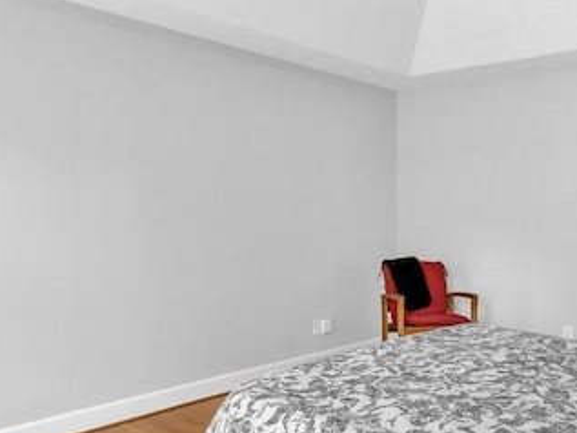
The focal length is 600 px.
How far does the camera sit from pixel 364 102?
5.51 metres

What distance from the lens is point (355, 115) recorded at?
17.8 feet

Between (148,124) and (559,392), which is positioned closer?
(559,392)

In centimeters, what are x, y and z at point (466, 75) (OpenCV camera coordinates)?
(149, -117, 487)

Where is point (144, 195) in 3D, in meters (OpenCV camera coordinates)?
(-0.92, -0.13, 4.12)

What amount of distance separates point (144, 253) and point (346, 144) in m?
2.10

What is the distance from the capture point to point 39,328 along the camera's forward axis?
3.69 m

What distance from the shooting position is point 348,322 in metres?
5.36

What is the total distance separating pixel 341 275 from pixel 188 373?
1.62 metres

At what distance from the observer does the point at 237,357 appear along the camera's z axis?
15.1 ft

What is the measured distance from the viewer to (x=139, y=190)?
4.09 meters

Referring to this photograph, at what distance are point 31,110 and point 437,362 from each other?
2.68 m

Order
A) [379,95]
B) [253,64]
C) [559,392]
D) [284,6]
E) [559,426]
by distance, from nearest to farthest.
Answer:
[559,426], [559,392], [284,6], [253,64], [379,95]

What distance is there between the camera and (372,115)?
5569 mm

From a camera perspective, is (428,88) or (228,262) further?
(428,88)

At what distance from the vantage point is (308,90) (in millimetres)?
5077

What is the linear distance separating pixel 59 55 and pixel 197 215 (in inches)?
51.8

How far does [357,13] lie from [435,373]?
286 centimetres

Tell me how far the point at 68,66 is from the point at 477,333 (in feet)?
9.25

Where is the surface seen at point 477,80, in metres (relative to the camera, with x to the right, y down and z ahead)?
(1.64, -1.17, 5.05)

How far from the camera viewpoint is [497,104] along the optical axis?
498cm

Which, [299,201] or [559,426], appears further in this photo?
[299,201]

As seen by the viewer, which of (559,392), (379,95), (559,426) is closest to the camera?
(559,426)
